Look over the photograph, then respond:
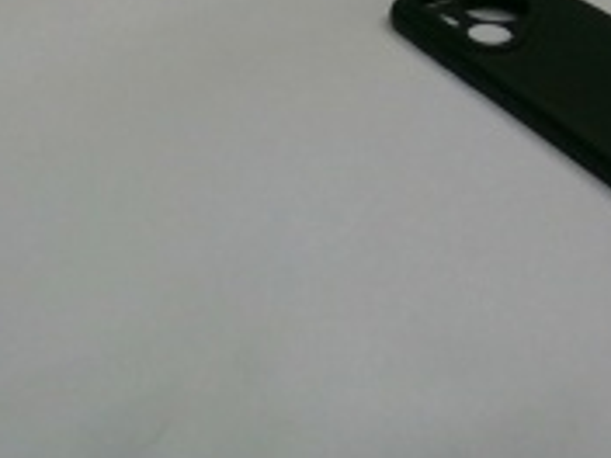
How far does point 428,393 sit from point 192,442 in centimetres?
6.1

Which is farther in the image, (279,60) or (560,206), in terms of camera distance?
(279,60)

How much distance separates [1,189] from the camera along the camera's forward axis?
0.254 metres

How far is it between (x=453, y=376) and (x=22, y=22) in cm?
25.3

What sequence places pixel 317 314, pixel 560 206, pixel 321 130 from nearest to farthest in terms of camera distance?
pixel 317 314
pixel 560 206
pixel 321 130

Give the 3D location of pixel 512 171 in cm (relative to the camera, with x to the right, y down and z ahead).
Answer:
(7.1, -2.0, 26.1)

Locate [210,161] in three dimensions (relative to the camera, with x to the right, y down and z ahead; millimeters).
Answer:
(-34, -24, 264)

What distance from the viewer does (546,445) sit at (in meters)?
0.186

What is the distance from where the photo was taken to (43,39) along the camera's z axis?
0.326 meters

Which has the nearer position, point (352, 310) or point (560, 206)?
point (352, 310)

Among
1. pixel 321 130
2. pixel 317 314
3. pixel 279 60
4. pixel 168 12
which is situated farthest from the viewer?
pixel 168 12

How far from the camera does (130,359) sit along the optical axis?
20.4 cm

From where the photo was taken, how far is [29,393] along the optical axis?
0.196 meters

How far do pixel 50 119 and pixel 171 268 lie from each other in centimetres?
9.5

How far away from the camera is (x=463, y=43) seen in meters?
0.299

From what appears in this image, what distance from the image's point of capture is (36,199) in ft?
0.820

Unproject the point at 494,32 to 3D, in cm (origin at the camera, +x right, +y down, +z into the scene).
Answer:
(7.7, -8.1, 30.9)

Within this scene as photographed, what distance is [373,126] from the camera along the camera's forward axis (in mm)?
279

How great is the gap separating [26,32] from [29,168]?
3.86 inches

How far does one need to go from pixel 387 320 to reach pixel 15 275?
111 millimetres

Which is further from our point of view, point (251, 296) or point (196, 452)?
point (251, 296)

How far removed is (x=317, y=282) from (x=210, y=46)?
0.465 feet

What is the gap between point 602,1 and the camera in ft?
1.139
